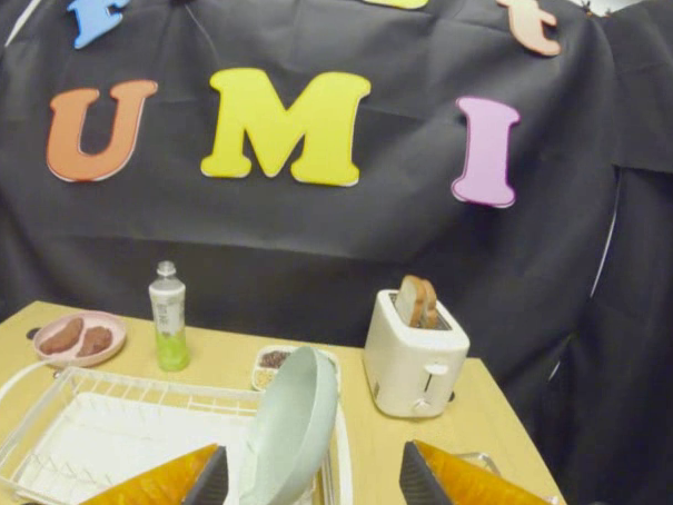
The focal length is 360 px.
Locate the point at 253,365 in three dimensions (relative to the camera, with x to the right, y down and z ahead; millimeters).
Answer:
(-156, 238, 624)

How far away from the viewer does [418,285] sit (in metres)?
0.572

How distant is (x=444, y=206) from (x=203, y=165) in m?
0.552

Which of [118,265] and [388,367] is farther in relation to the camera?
[118,265]

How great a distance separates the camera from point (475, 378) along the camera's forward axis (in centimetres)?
67.0

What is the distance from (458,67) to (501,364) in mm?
916

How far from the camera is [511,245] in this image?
83.1 cm

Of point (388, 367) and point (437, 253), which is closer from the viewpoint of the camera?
point (388, 367)

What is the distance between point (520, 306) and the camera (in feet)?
2.826

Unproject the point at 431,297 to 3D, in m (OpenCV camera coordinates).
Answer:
(0.153, 0.080, 0.560)

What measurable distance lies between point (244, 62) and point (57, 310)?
833mm

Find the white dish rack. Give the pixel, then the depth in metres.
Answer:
(43, 434), 0.305 metres

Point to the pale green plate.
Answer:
(290, 432)

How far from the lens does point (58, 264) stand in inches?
28.75

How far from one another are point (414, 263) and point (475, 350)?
33.7 centimetres

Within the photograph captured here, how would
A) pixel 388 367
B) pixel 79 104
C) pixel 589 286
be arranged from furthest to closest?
pixel 589 286 > pixel 79 104 > pixel 388 367

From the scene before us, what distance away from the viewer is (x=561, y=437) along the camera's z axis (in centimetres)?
73.4

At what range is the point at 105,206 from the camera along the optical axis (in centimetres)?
72.6

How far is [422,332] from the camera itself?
0.509m
